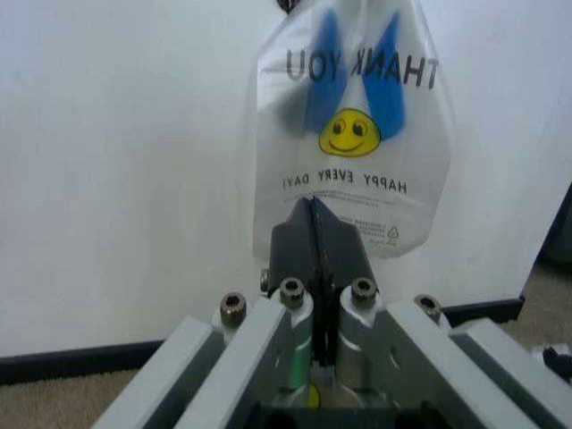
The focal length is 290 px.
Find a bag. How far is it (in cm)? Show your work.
Location: (354, 118)
Opposite edges: (257, 126), (454, 129)
Span in pixels = sqrt((454 - 257)^2 + (129 - 126)^2) = 197 px
Physical span: about 28.8 cm
Distance = focal length * physical span / span in pixels = 290 * 28.8 / 197 = 42.4 cm
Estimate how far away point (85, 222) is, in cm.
45.4
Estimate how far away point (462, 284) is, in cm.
65.6
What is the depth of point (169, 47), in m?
0.382
